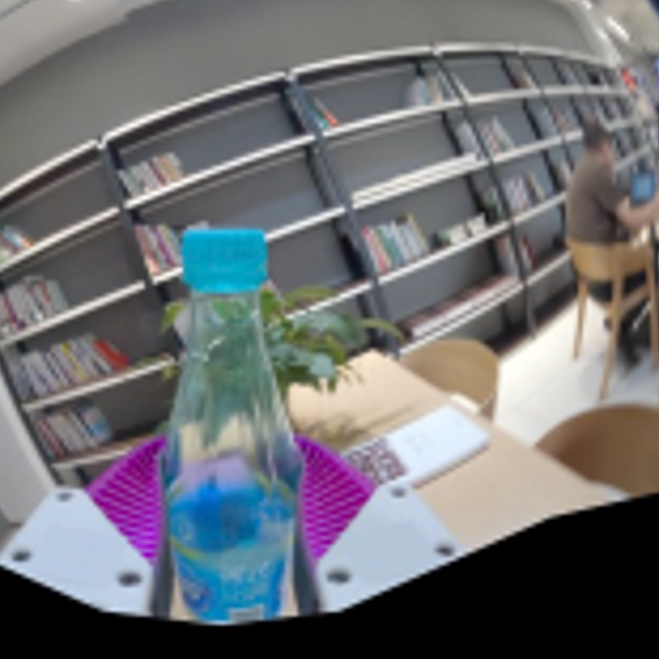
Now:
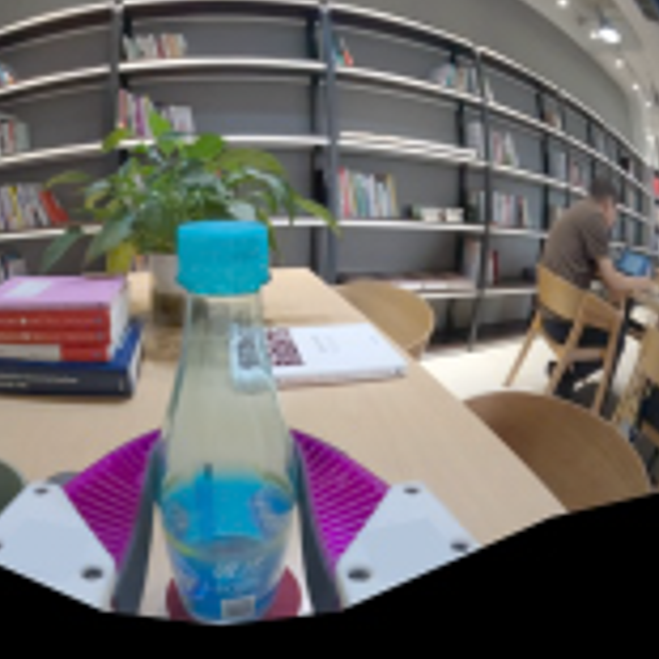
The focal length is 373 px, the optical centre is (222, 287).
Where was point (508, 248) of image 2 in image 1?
[534, 228]
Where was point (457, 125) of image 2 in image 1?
[447, 134]
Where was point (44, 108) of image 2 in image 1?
[68, 261]
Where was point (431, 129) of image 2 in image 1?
[428, 151]
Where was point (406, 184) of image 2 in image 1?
[425, 215]
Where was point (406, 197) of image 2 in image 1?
[429, 227]
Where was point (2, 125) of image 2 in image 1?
[33, 288]
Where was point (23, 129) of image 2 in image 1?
[55, 287]
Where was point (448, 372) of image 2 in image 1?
[520, 369]
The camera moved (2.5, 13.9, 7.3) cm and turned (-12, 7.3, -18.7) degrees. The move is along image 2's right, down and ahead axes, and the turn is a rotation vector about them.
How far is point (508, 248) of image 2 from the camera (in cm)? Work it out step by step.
Same point in image 1: (534, 228)
Lens distortion: too large to triangulate
Estimated depth ~ 216.3 cm
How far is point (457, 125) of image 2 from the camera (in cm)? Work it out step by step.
Same point in image 1: (447, 134)
Lens distortion: too large to triangulate
Estimated depth ~ 194.3 cm
